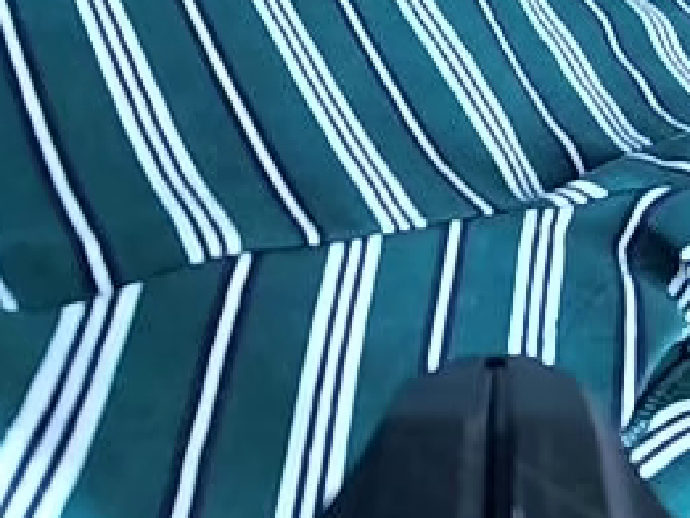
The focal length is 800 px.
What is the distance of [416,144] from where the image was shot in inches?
7.81

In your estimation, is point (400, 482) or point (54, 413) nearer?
point (400, 482)

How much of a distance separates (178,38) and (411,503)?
16.0 cm

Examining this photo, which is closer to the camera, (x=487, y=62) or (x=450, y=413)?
(x=450, y=413)

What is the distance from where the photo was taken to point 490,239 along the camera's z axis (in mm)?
168

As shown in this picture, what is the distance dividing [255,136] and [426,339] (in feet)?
0.22

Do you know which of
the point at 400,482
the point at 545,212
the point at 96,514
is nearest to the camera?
the point at 400,482

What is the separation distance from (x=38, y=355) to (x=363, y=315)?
0.06m

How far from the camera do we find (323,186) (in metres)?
0.18

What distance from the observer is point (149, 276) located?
0.525 feet

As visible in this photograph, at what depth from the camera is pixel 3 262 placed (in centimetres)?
15.6

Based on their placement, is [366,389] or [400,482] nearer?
[400,482]

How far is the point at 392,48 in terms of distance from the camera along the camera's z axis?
21.7cm

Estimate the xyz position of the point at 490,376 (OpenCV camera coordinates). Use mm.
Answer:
(15, 12, 81)

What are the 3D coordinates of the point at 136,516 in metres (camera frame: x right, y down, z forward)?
(-0.032, 0.040, 0.127)

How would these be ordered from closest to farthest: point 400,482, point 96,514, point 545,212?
point 400,482 → point 96,514 → point 545,212

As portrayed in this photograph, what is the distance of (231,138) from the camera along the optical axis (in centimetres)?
18.7

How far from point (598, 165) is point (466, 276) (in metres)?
0.07

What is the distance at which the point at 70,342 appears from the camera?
0.14 meters

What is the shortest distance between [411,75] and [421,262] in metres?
0.07

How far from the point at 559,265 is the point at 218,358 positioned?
0.07 m

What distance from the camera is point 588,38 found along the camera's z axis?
240 millimetres

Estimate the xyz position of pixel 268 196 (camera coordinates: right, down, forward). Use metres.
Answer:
(-0.016, -0.013, 0.179)
